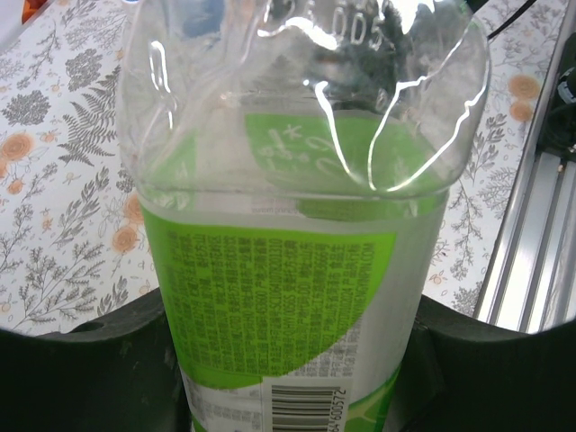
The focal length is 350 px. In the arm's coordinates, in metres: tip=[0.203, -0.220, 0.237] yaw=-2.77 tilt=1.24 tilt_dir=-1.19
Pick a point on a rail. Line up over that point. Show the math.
Rail: at (531, 251)
Going straight down, the gripper lands at: (287, 261)
Gap right in the image ≈ 0.252 m
Gap up in the image ≈ 0.069 m
Image right, in the arm's axes = (cos(yaw), sin(yaw)) = (cos(-2.77), sin(-2.77)) = (-0.932, -0.363)
Image up, in the arm's axes = (-sin(yaw), cos(yaw)) = (0.363, -0.932)
Move = gap right * image right + gap up * image up = 0.252 * (-0.932, -0.363) + 0.069 * (0.363, -0.932) = (-0.210, -0.156) m
New position = tip + move = (0.203, -0.220) + (-0.210, -0.156) = (-0.007, -0.376) m
Length of the move = sqrt((-0.210)^2 + (-0.156)^2) = 0.262 m
Already lined up (within 0.02 m)? 0.262 >= 0.02, so no
